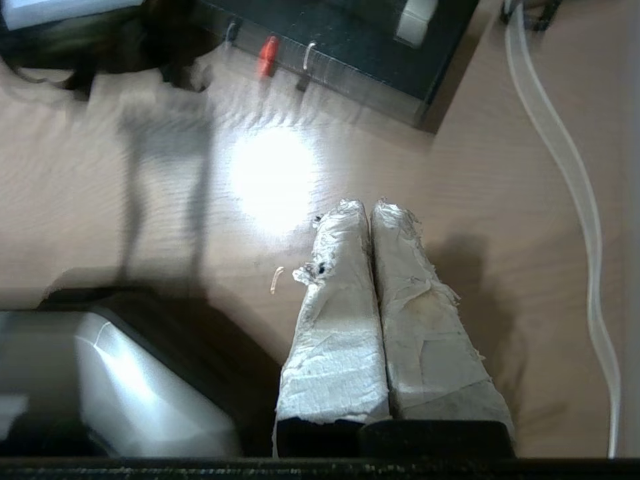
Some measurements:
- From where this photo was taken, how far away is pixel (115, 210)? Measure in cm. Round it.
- 62 cm
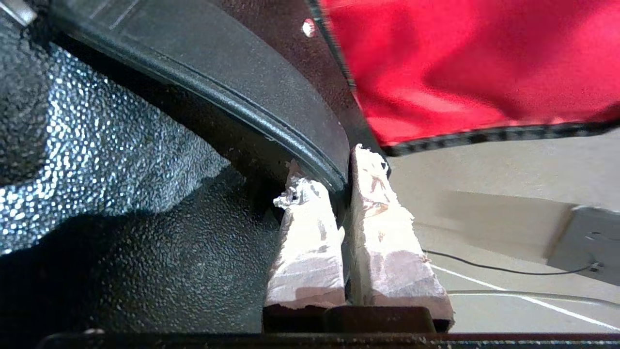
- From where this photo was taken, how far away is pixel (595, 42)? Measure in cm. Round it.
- 16 cm
